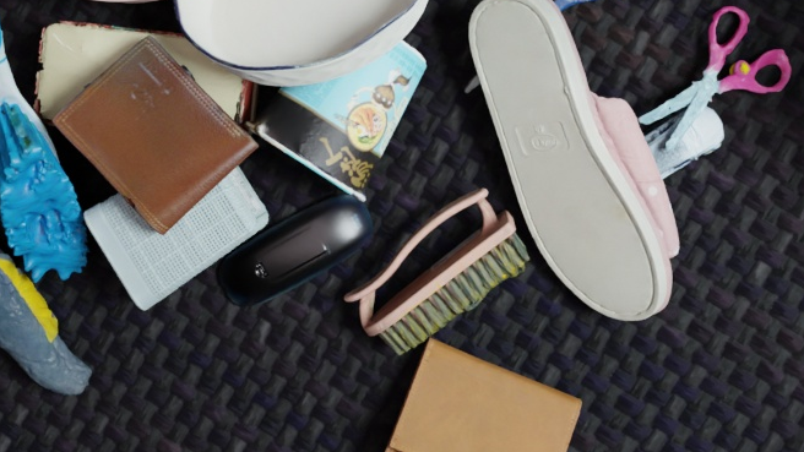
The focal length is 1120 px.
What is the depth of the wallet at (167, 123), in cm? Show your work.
Opposite edges: (96, 76), (207, 194)
True size parallel to the image plane ≈ 12.1 cm
Apparent size = √((207 − 96)² + (194 − 76)²) = 162 px
Distance = focal length × true size / apparent size = 1120 × 12.1 / 162 = 83.7 cm
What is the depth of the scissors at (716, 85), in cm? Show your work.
Opposite edges: (748, 16), (641, 125)
True size parallel to the image plane ≈ 11.7 cm
Apparent size = √((748 − 641)² + (125 − 16)²) = 153 px
Distance = focal length × true size / apparent size = 1120 × 11.7 / 153 = 85.6 cm
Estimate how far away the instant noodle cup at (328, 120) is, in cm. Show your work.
Opposite edges: (406, 42), (339, 189)
True size parallel to the image plane ≈ 12.5 cm
Apparent size = √((406 − 339)² + (189 − 42)²) = 162 px
Distance = focal length × true size / apparent size = 1120 × 12.5 / 162 = 86.4 cm
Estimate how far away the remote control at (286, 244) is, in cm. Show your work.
Opposite edges: (223, 289), (368, 209)
True size parallel to the image plane ≈ 13.4 cm
Apparent size = √((368 − 223)² + (289 − 209)²) = 166 px
Distance = focal length × true size / apparent size = 1120 × 13.4 / 166 = 90.4 cm
